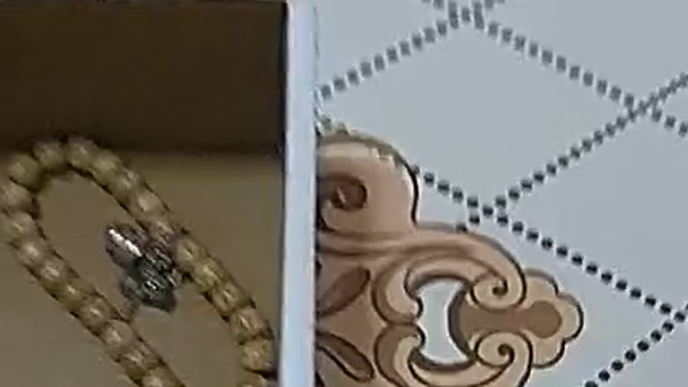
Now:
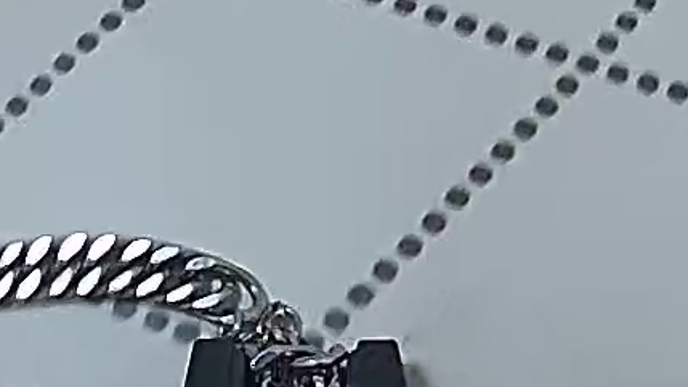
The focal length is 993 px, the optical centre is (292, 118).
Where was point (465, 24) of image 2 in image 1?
out of view
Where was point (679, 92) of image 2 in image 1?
out of view
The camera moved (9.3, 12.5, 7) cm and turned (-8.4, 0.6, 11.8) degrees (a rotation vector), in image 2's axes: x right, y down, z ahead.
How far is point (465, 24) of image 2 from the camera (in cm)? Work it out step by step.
In image 1: out of view, so can't triangulate
Depth ≈ 14.6 cm
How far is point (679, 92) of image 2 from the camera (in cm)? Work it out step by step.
In image 1: out of view, so can't triangulate
Depth ≈ 14.0 cm
